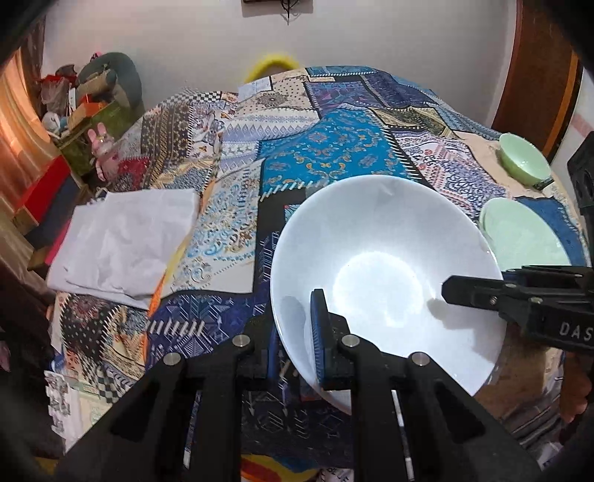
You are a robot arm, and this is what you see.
Operator: If you measured from the camera, would the spot at x=423, y=225 or the spot at x=190, y=141 be closer? Answer in a sentence.
Robot: Of the two, the spot at x=423, y=225 and the spot at x=190, y=141, the one nearest the camera is the spot at x=423, y=225.
Operator: Which has the larger distance to the camera, the spot at x=241, y=217 or the spot at x=162, y=87? Answer in a sentence.
Robot: Checking the spot at x=241, y=217 against the spot at x=162, y=87, the farther from the camera turns out to be the spot at x=162, y=87.
Operator: The spot at x=235, y=372: more than 3 cm from the lens or not? Return a boolean.
Robot: true
